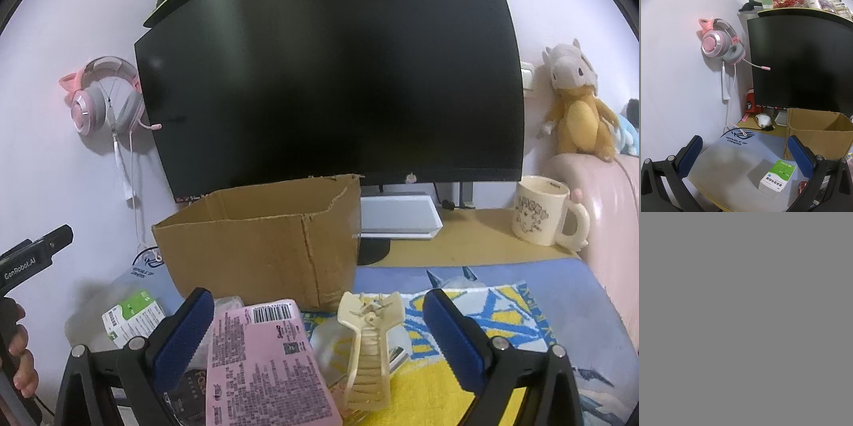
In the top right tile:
How far back from the lens is the green-and-white medicine box near (777, 177) in m? Roughly is fine. Digits only.
0.15

Based on this photo, what's the distance between the grey mouse mat near (733, 156) and the green-and-white medicine box near (777, 177) in m? Roughly is fine. Digits only.
0.16

camera to the spot at (758, 53) distance pls
I need it in m. Roughly is fine. Digits only.
0.32

